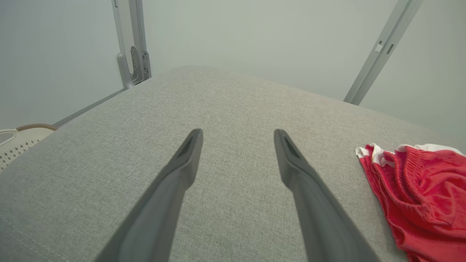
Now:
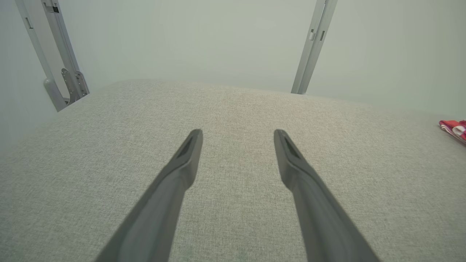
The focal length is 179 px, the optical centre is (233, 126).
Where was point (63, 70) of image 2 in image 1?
[132, 47]
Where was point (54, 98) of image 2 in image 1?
[122, 72]
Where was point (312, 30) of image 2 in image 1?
[380, 42]
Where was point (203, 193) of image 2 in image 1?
[274, 176]
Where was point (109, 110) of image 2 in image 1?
[185, 89]
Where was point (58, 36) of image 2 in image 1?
[135, 17]
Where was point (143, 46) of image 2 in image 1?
[206, 35]
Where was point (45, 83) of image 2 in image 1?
[118, 57]
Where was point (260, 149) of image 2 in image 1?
[325, 150]
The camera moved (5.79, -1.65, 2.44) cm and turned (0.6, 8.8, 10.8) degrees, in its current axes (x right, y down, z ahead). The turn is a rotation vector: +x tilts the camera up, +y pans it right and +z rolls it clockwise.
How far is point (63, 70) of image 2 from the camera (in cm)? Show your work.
Same point in image 1: (132, 47)
Lens distortion: too large to triangulate
Depth ≈ 65.6 cm
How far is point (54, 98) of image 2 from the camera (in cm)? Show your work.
Same point in image 1: (122, 72)
Lens distortion: too large to triangulate
Depth ≈ 59.8 cm
